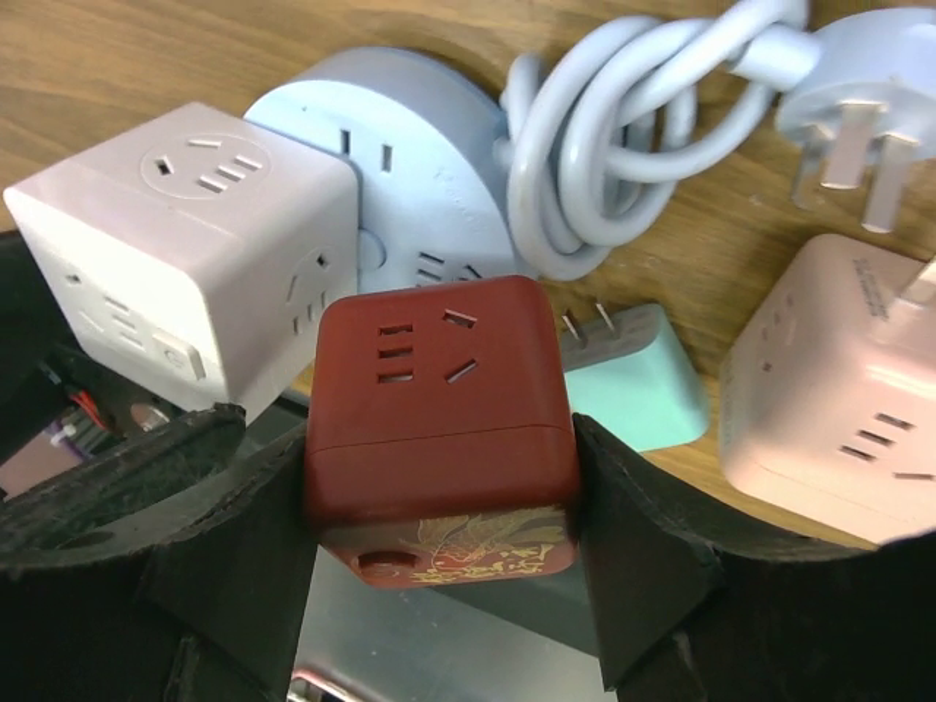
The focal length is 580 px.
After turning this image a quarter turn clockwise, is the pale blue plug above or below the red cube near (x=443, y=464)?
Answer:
below
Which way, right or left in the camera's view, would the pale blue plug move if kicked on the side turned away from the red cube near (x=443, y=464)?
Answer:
left
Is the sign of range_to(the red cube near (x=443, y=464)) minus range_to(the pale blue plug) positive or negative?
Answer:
negative
